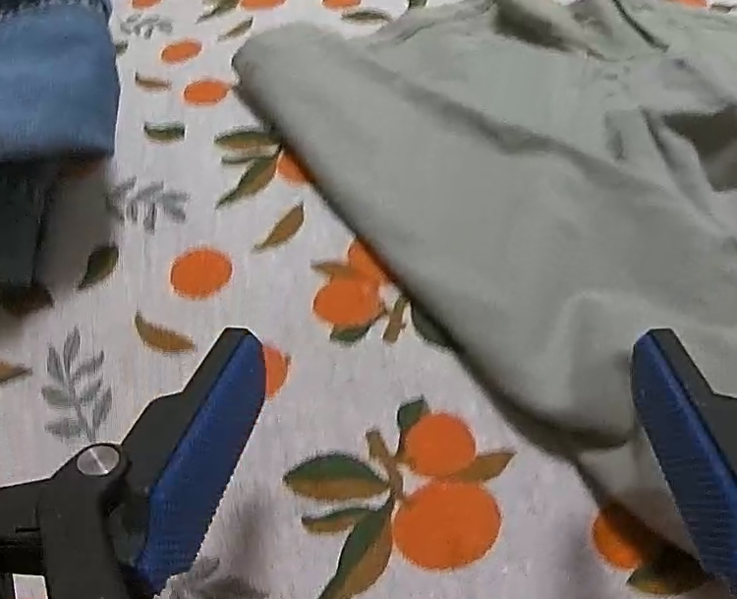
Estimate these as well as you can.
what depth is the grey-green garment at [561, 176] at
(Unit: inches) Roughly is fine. around 9 in
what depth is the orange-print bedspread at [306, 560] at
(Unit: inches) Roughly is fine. around 6 in
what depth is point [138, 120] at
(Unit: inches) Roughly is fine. around 10 in
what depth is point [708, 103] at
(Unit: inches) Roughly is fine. around 8 in
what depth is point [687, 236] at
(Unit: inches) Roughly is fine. around 8 in
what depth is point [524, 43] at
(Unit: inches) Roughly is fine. around 11 in
